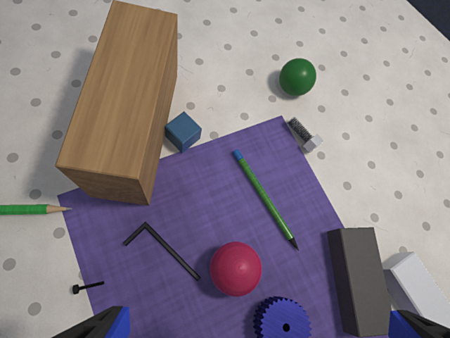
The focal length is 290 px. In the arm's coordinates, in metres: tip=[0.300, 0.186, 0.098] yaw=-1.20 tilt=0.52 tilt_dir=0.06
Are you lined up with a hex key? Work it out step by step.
Hex key: pixel (164, 246)
Where the gripper would land: (209, 290)
Error right in the picture ≈ -0.041 m
Error up in the picture ≈ 0.036 m
Picture right, in the arm's axes = (cos(yaw), sin(yaw)) = (cos(-1.20), sin(-1.20)) = (0.362, -0.932)
Picture up, in the arm's axes = (-sin(yaw), cos(yaw)) = (0.932, 0.362)
Move = error right × picture right + error up × picture up = -0.041 × (0.362, -0.932) + 0.036 × (0.932, 0.362) = (0.019, 0.051) m
Target = tip + move = (0.300, 0.186) + (0.019, 0.051) = (0.319, 0.237) m
Distance to move = √(0.019² + 0.051²) = 0.054 m
Lined up (within 0.02 m)? 0.054 ≥ 0.02, so no
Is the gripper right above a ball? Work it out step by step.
Ball: pixel (235, 269)
Where the gripper would land: (209, 290)
Error right in the picture ≈ 0.015 m
Error up in the picture ≈ 0.018 m
Picture right, in the arm's axes = (cos(yaw), sin(yaw)) = (cos(-1.20), sin(-1.20)) = (0.362, -0.932)
Picture up, in the arm's axes = (-sin(yaw), cos(yaw)) = (0.932, 0.362)
Move = error right × picture right + error up × picture up = 0.015 × (0.362, -0.932) + 0.018 × (0.932, 0.362) = (0.022, -0.007) m
Target = tip + move = (0.300, 0.186) + (0.022, -0.007) = (0.322, 0.179) m
Distance to move = √(0.022² + (-0.007)²) = 0.023 m
Lined up (within 0.02 m)? 0.023 ≥ 0.02, so no
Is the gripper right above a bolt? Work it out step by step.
Bolt: pixel (77, 288)
Where the gripper would land: (209, 290)
Error right in the picture ≈ -0.106 m
Error up in the picture ≈ 0.001 m
Picture right, in the arm's axes = (cos(yaw), sin(yaw)) = (cos(-1.20), sin(-1.20)) = (0.362, -0.932)
Picture up, in the arm's axes = (-sin(yaw), cos(yaw)) = (0.932, 0.362)
Move = error right × picture right + error up × picture up = -0.106 × (0.362, -0.932) + 0.001 × (0.932, 0.362) = (-0.037, 0.099) m
Target = tip + move = (0.300, 0.186) + (-0.037, 0.099) = (0.263, 0.285) m
Distance to move = √((-0.037)² + 0.099²) = 0.106 m
Lined up (within 0.02 m)? 0.106 ≥ 0.02, so no
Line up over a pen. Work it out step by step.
Pen: pixel (265, 198)
Where the gripper would land: (209, 290)
Error right in the picture ≈ 0.052 m
Error up in the picture ≈ 0.083 m
Picture right, in the arm's axes = (cos(yaw), sin(yaw)) = (cos(-1.20), sin(-1.20)) = (0.362, -0.932)
Picture up, in the arm's axes = (-sin(yaw), cos(yaw)) = (0.932, 0.362)
Move = error right × picture right + error up × picture up = 0.052 × (0.362, -0.932) + 0.083 × (0.932, 0.362) = (0.096, -0.018) m
Target = tip + move = (0.300, 0.186) + (0.096, -0.018) = (0.396, 0.168) m
Distance to move = √(0.096² + (-0.018)²) = 0.098 m
Lined up before moving (within 0.02 m)? 0.098 ≥ 0.02, so no
